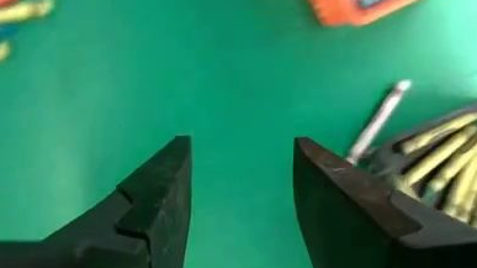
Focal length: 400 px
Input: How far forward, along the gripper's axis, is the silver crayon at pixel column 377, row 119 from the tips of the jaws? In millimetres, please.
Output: about 166 mm
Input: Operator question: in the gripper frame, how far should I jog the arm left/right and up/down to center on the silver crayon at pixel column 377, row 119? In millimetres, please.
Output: right by 107 mm, then down by 63 mm
